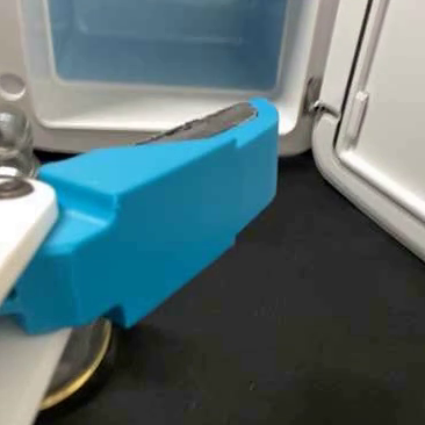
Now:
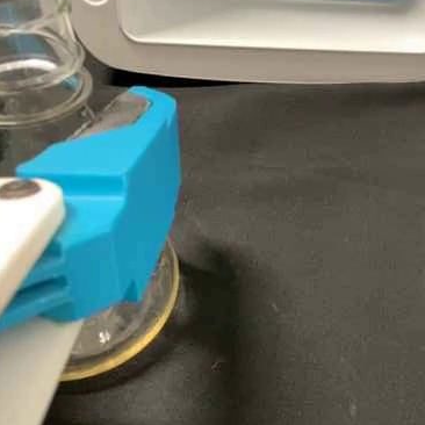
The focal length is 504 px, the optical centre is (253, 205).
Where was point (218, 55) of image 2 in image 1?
[119, 135]
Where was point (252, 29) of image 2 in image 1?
[149, 114]
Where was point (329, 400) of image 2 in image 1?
[175, 398]
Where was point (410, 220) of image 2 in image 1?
[261, 262]
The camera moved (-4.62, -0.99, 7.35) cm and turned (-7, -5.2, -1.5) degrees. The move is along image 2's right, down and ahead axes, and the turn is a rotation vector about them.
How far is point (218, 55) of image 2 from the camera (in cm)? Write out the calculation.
In image 1: (119, 135)
Lens distortion: small
Corrected for the turn = (119, 135) rotated by (7, 5.2, 1.5) degrees = (167, 70)
Shift in x = 167 − 218 = -51 px
Pixels from centre = 167 − 253 = -86 px
Depth = (focal length × move right − pixels from centre × move ahead) / shift = (504 × (-4.62) − (-86) × 7.35) / (-51) = (-2328.48 − (-632.1)) / (-51) = -1696.38 / (-51) = 33.3 cm
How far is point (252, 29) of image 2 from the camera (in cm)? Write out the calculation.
In image 1: (149, 114)
Lens distortion: small
Corrected for the turn = (149, 114) rotated by (7, 5.2, 1.5) degrees = (197, 48)
Shift in x = 197 − 252 = -55 px
Pixels from centre = 197 − 253 = -56 px
Depth = (focal length × move right − pixels from centre × move ahead) / shift = (504 × (-4.62) − (-56) × 7.35) / (-55) = (-2328.48 − (-411.6)) / (-55) = -1916.88 / (-55) = 34.9 cm
